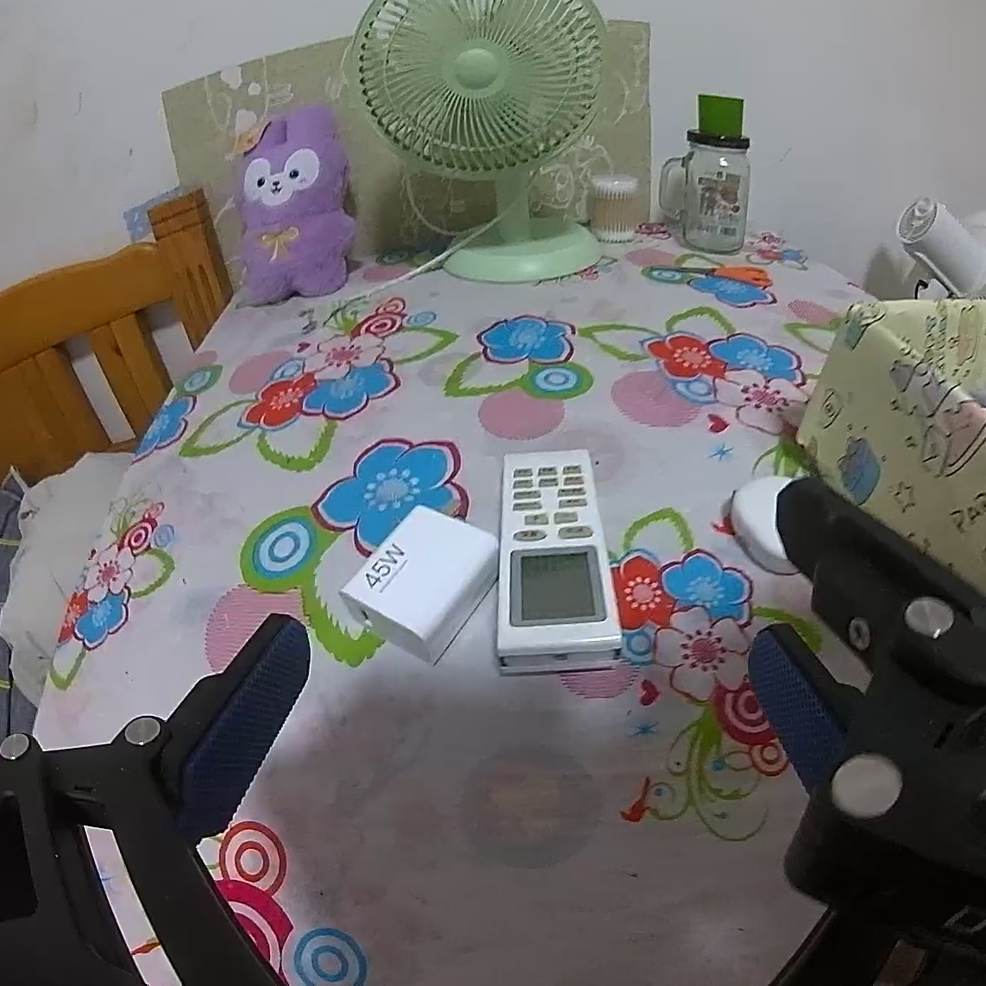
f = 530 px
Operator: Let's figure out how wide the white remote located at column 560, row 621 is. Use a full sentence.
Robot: For the white remote located at column 560, row 621, the width is 0.043 m.
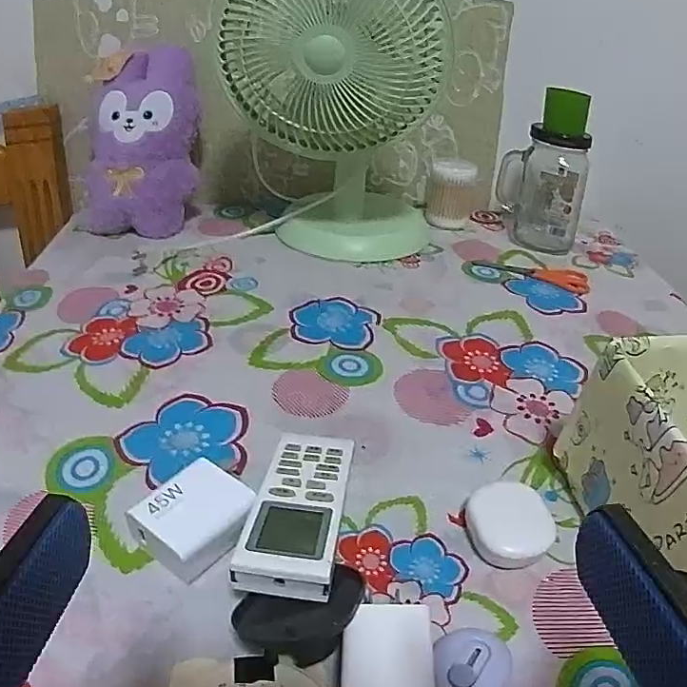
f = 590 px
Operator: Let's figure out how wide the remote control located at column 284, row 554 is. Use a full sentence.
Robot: For the remote control located at column 284, row 554, the width is 0.043 m.
